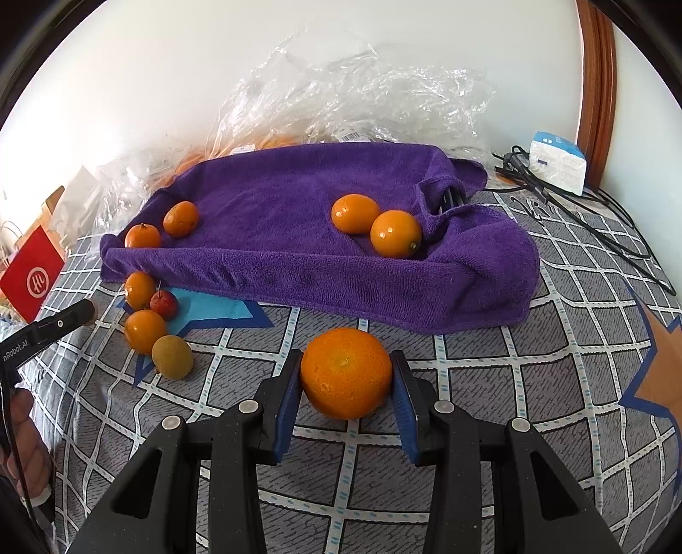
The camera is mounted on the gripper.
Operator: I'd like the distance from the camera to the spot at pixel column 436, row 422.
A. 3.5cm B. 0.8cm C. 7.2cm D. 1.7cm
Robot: C.
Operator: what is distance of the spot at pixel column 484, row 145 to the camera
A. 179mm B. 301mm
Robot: B.
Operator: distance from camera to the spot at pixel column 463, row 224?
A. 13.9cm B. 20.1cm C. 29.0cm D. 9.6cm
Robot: A.
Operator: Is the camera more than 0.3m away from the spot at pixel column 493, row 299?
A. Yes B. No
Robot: B.
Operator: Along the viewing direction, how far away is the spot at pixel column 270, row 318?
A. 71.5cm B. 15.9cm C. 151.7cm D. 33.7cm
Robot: B.
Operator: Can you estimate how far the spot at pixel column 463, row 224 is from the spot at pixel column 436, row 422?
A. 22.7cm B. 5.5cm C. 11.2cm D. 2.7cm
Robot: C.
